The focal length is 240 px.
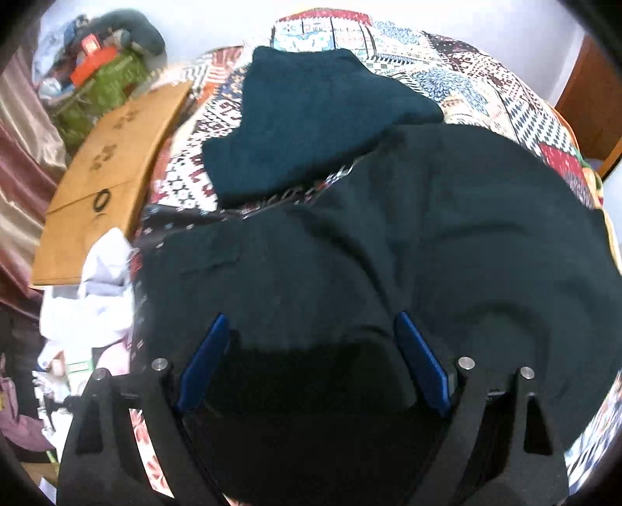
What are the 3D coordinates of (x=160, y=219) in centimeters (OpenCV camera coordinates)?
(-14.7, -3.2, 19.8)

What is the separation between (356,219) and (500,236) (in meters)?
0.090

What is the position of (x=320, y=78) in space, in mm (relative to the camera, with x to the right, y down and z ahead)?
(14, -266, 294)

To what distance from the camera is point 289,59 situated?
309mm

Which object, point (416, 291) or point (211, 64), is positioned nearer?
point (416, 291)

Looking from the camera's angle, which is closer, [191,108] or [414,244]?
[414,244]

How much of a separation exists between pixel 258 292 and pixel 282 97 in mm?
271

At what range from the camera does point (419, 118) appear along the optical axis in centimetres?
18.8

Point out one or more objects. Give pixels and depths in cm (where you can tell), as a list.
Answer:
- quilt [486, 86]
- flat brown cardboard sheet [112, 167]
- pants [427, 241]: 11.9 cm
- folded dark teal garment [311, 117]: 23.9 cm

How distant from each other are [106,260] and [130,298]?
0.192 ft

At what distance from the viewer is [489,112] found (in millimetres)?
216

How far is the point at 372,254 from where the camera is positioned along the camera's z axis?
0.426 ft

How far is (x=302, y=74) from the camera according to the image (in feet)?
0.976

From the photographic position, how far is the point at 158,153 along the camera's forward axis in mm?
337

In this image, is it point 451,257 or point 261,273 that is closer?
point 451,257

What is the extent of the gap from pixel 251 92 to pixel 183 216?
0.220 m

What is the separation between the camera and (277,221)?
0.165m

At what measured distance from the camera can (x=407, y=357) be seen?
0.091 meters
